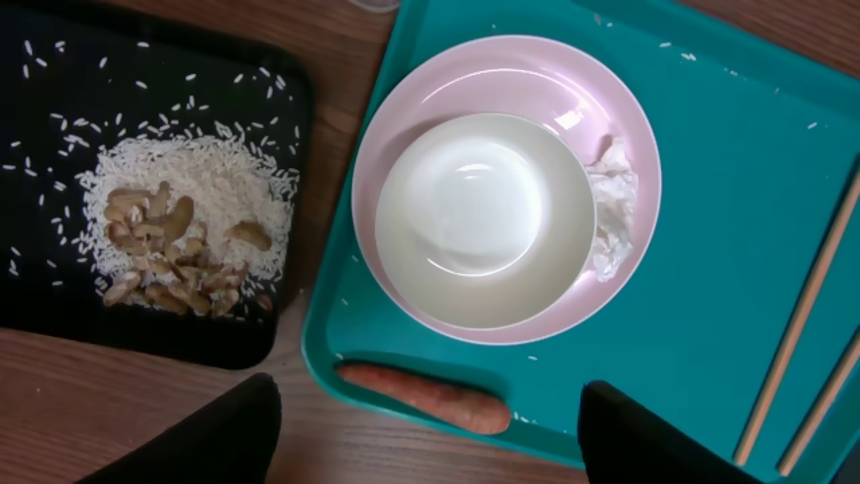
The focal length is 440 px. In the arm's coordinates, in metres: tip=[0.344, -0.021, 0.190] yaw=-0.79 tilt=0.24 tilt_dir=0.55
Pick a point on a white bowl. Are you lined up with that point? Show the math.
White bowl: pixel (485, 221)
Spot straight below the gripper: (413, 230)
Error right in the image ≈ 0.047 m
Error up in the image ≈ 0.006 m
Image right, in the arm's axes = (cos(yaw), sin(yaw)) = (cos(-0.79), sin(-0.79)) = (0.704, -0.710)
Image up, in the arm's axes = (-sin(yaw), cos(yaw)) = (0.710, 0.704)
Move = error right × image right + error up × image up = 0.047 × (0.704, -0.710) + 0.006 × (0.710, 0.704) = (0.037, -0.029) m
Target = tip + move = (0.344, -0.021) + (0.037, -0.029) = (0.381, -0.050) m
Length of the move = √(0.037² + (-0.029)²) = 0.047 m
Lined up (within 0.02 m)? 0.047 ≥ 0.02, so no
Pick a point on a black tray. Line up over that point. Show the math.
Black tray: pixel (55, 309)
Spot straight below the gripper: (413, 230)
Error right in the image ≈ -0.235 m
Error up in the image ≈ -0.054 m
Image right, in the arm's axes = (cos(yaw), sin(yaw)) = (cos(-0.79), sin(-0.79)) = (0.704, -0.710)
Image up, in the arm's axes = (-sin(yaw), cos(yaw)) = (0.710, 0.704)
Move = error right × image right + error up × image up = -0.235 × (0.704, -0.710) + (-0.054) × (0.710, 0.704) = (-0.204, 0.129) m
Target = tip + move = (0.344, -0.021) + (-0.204, 0.129) = (0.140, 0.108) m
Length of the move = √((-0.204)² + 0.129²) = 0.241 m
Lined up to begin with (within 0.02 m)? 0.241 ≥ 0.02, so no
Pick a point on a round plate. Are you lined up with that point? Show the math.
Round plate: pixel (410, 108)
Spot straight below the gripper: (413, 230)
Error right in the image ≈ -0.002 m
Error up in the image ≈ 0.074 m
Image right, in the arm's axes = (cos(yaw), sin(yaw)) = (cos(-0.79), sin(-0.79)) = (0.704, -0.710)
Image up, in the arm's axes = (-sin(yaw), cos(yaw)) = (0.710, 0.704)
Move = error right × image right + error up × image up = -0.002 × (0.704, -0.710) + 0.074 × (0.710, 0.704) = (0.051, 0.054) m
Target = tip + move = (0.344, -0.021) + (0.051, 0.054) = (0.395, 0.033) m
Length of the move = √(0.051² + 0.054²) = 0.074 m
Lined up (within 0.02 m)? 0.074 ≥ 0.02, so no
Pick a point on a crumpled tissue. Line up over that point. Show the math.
Crumpled tissue: pixel (612, 214)
Spot straight below the gripper: (413, 230)
Error right in the image ≈ 0.120 m
Error up in the image ≈ 0.013 m
Image right, in the arm's axes = (cos(yaw), sin(yaw)) = (cos(-0.79), sin(-0.79)) = (0.704, -0.710)
Image up, in the arm's axes = (-sin(yaw), cos(yaw)) = (0.710, 0.704)
Move = error right × image right + error up × image up = 0.120 × (0.704, -0.710) + 0.013 × (0.710, 0.704) = (0.094, -0.076) m
Target = tip + move = (0.344, -0.021) + (0.094, -0.076) = (0.438, -0.097) m
Length of the move = √(0.094² + (-0.076)²) = 0.121 m
Lined up to begin with (within 0.02 m)? 0.121 ≥ 0.02, so no
